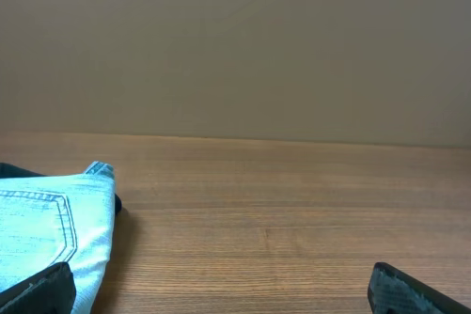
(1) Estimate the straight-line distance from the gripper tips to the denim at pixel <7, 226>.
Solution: about 27.0 centimetres
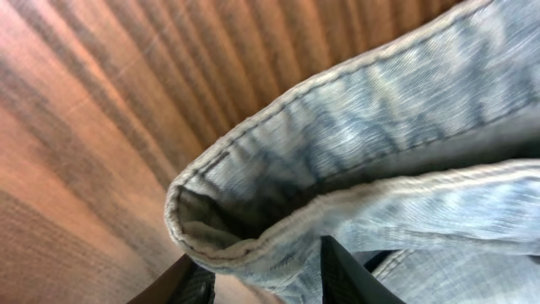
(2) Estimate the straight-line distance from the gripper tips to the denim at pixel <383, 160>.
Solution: about 5.2 centimetres
